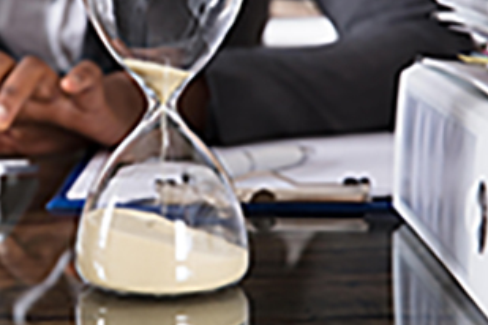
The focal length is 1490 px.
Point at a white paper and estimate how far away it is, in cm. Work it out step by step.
Position in the image: (307, 171)
Opposite edges: (73, 183), (392, 158)
Span in the image = √((392 - 73)² + (183 - 158)²) = 320 px
Physical span ≈ 20.7 cm
Distance from the camera = focal length · physical span / span in the image = 1490 · 20.7 / 320 = 96.4 cm
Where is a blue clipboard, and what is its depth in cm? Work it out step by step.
Position in the image: (248, 210)
Opposite edges: (56, 194), (390, 210)
Span in the image = √((390 - 56)² + (210 - 194)²) = 334 px
Physical span ≈ 19.6 cm
Distance from the camera = focal length · physical span / span in the image = 1490 · 19.6 / 334 = 87.4 cm
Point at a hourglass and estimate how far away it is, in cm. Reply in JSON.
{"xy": [163, 156], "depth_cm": 72.5}
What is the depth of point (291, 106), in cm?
112.0
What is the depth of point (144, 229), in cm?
70.9
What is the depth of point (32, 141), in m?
1.058
